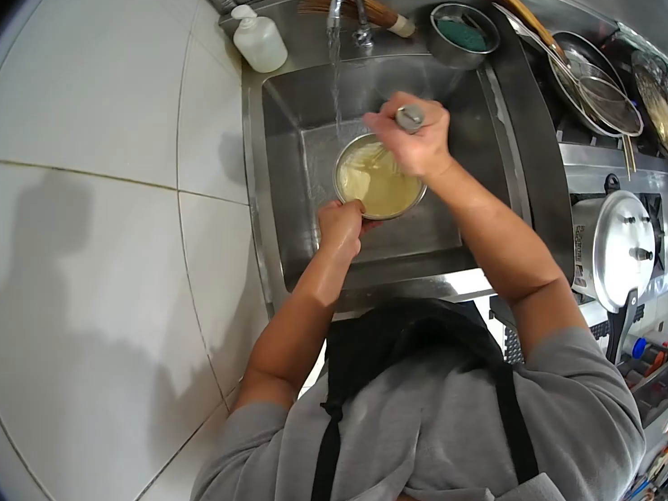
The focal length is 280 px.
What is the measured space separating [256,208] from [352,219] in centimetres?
24.6

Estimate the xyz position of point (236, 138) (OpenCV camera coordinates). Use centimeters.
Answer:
(-20.6, -23.3, 51.7)

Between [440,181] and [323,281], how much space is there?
0.216 m

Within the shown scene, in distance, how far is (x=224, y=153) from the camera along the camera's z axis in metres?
0.479

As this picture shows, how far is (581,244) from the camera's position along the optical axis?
39.2 centimetres

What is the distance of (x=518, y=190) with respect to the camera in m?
0.489

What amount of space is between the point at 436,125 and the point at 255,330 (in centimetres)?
44.2

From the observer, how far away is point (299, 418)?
0.220 meters

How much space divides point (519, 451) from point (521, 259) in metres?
0.217

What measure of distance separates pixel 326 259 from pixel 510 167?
0.440m

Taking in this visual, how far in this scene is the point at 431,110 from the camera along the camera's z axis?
226mm

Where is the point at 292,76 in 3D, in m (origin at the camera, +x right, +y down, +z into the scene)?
(-0.164, -0.629, 0.852)

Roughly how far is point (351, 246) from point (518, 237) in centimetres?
23.8

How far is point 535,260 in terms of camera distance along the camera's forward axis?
0.872 ft

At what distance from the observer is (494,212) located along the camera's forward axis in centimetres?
27.8

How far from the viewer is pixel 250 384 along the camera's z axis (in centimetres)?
33.9

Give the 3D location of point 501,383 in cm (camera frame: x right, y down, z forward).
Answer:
(15.0, 12.0, 19.6)

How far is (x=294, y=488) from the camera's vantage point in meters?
0.148
